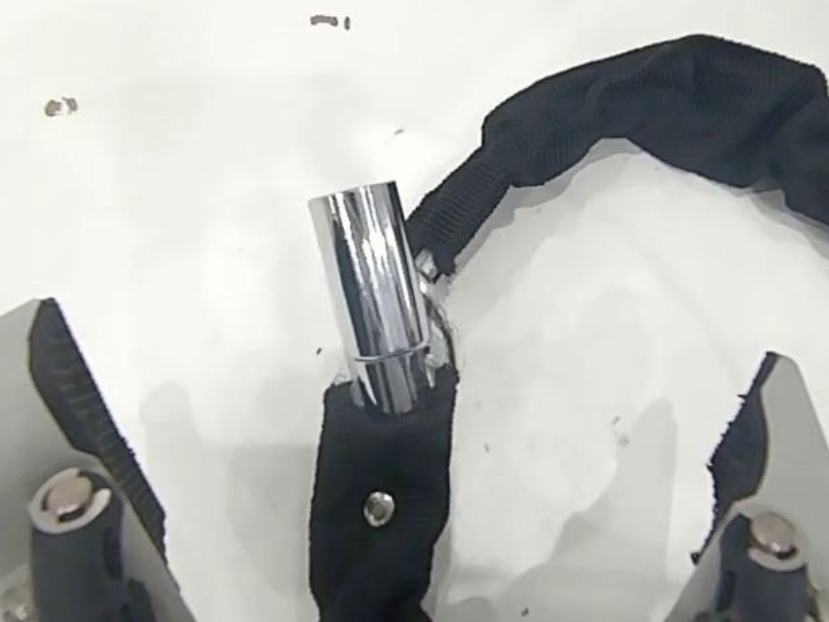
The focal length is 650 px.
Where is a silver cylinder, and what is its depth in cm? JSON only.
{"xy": [375, 291], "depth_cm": 12.8}
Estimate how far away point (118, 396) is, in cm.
16.0
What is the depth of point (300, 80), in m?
0.185
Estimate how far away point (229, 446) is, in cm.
15.8
